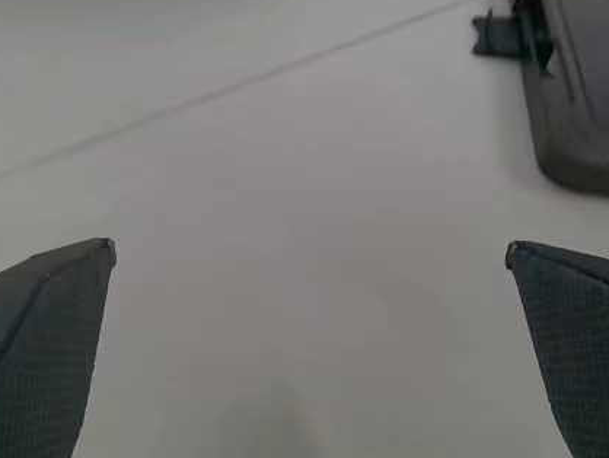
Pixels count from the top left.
> Please tell me the depth of the spot at pixel [474, 13] as seen from the camera. Use centimeters. Number only.
29
> distance from camera to the spot at pixel [531, 132]? Use centimeters. Number only.
23
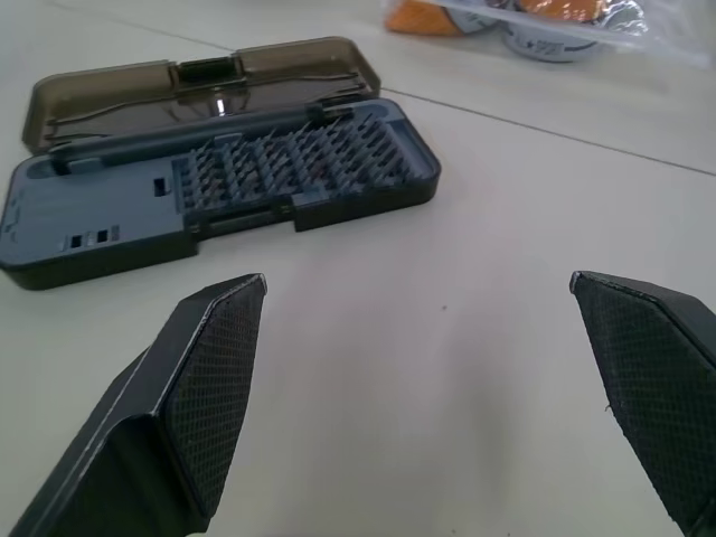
> Please tell me the depth of the spot at pixel [328, 96] as seen from the camera. Use centimeters. Number only.
27
> distance from camera to the spot at pixel [179, 271]? Use centimeters. Number only.
19
